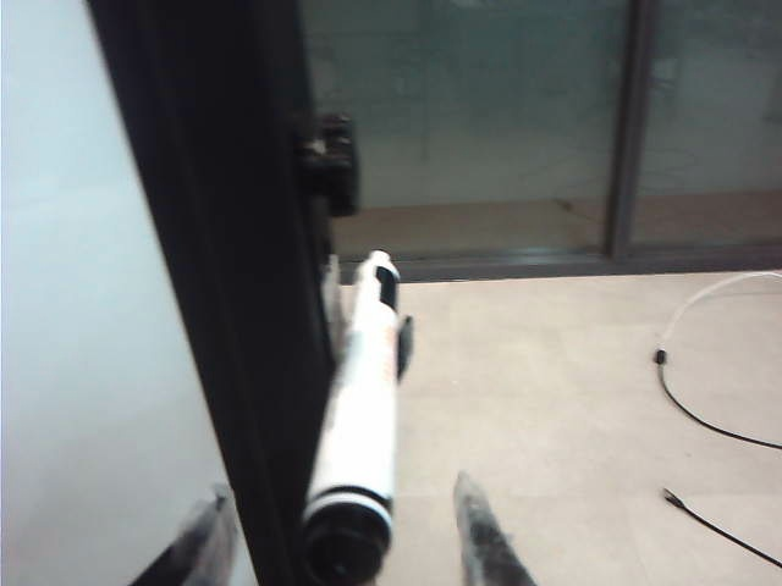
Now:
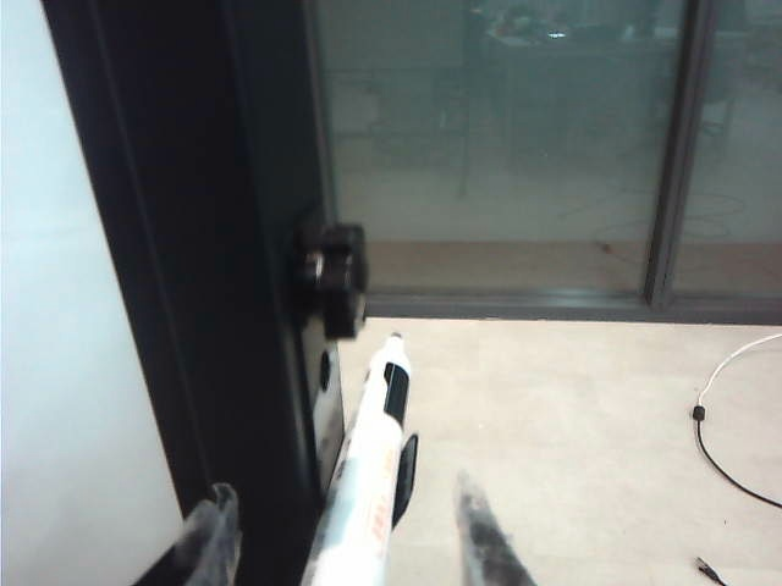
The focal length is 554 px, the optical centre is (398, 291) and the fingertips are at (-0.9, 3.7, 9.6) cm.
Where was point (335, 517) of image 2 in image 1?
[347, 372]
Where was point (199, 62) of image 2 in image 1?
out of view
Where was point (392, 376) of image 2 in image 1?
[383, 276]
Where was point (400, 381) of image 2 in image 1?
[391, 282]
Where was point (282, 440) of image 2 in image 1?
[298, 303]
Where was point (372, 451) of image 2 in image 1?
[373, 327]
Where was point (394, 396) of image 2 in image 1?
[387, 292]
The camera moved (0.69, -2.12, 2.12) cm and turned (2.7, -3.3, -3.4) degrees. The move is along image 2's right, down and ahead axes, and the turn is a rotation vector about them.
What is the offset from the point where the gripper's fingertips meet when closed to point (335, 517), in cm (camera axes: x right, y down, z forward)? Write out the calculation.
Match in image 1: (347, 372)
Lens distortion: small
With the camera's turn undone = (347, 372) rotated by (-2.7, 3.3, 3.4) degrees = (373, 396)
Disparity in y = 396 - 517 = -121 px
Pixels from centre = 396 - 291 = 105 px
Depth = (focal length × move down - pixels from centre × move ahead) / disparity = (554 × (-2.12) - 105 × 2.12) / (-121) = (-1174.48 - 222.6) / (-121) = -1397.08 / (-121) = 11.5 cm
Right of the camera = (x - centre x) × depth / focal length = (335 - 398) × 11.5 / 554 = -1.3 cm
Down from the camera = (y - centre y) × depth / focal length = (517 - 291) × 11.5 / 554 = 4.7 cm
Offset = (right, down, depth) - fingertips = (-1.3, 4.7, 11.5) - (-0.9, 3.7, 9.6) = (-0.4, 1.0, 1.9) cm
Between the fingers? no
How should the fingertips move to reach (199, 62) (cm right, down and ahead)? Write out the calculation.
Match in image 1: out of view, so can't triangulate
Depth ≈ 7.6 cm
Right of the camera = (x - centre x) × depth / focal length = (199 - 398) × 7.6 / 554 = -2.7 cm
Down from the camera = (y - centre y) × depth / focal length = (62 - 291) × 7.6 / 554 = -3.1 cm
Offset = (right, down, depth) - fingertips = (-2.7, -3.1, 7.6) - (-0.9, 3.7, 9.6) = (-1.8, -6.8, -2.0) cm
Between the fingers? no
